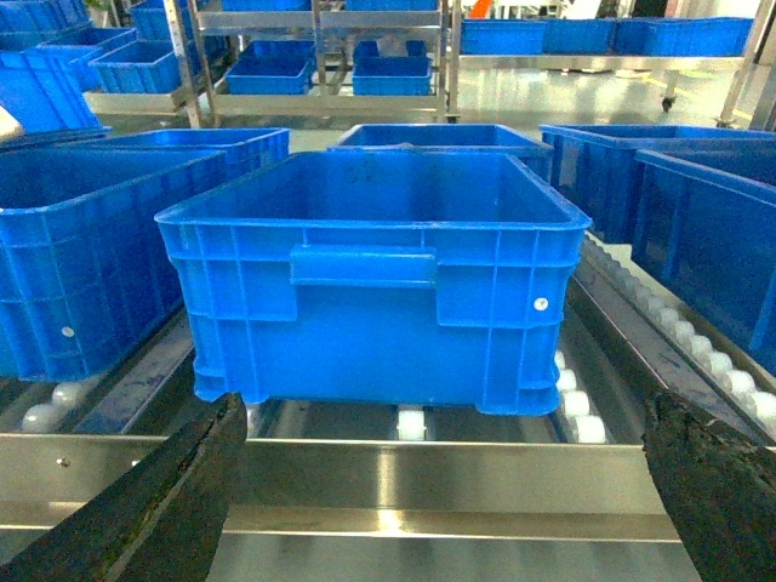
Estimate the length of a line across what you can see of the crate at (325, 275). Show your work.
Physical size ~ 28.8 cm
Edge pixels: (177, 268), (565, 287)
Size in the image = sqrt((565 - 177)**2 + (287 - 268)**2) = 388 px
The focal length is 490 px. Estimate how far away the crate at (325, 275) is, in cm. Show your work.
Distance = focal length * physical size / size in the image = 490 * 28.8 / 388 = 36.4 cm
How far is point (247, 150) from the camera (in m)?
0.860
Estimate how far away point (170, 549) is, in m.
0.073
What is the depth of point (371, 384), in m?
0.398
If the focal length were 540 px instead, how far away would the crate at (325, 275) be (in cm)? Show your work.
Distance = focal length * physical size / size in the image = 540 * 28.8 / 388 = 40.1 cm
